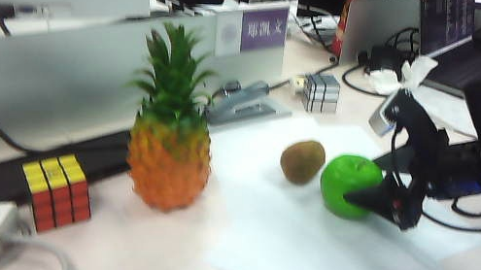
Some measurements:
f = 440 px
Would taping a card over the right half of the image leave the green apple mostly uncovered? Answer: no
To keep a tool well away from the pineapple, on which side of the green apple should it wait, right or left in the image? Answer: right
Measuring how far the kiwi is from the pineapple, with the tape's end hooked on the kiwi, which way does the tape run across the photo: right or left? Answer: left
